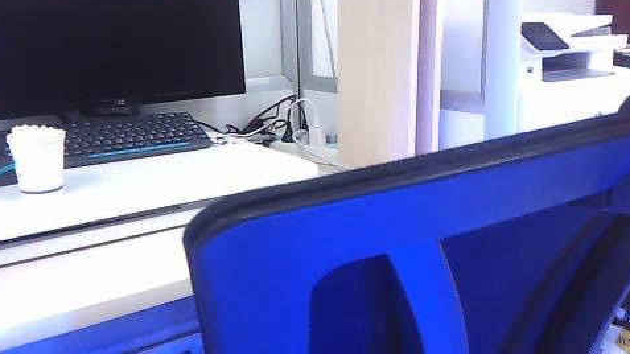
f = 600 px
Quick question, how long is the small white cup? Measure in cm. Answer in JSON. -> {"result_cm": 10.0}
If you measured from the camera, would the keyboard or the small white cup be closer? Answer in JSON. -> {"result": "small white cup"}
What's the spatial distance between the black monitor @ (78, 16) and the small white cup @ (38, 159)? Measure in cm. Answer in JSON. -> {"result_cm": 38.8}
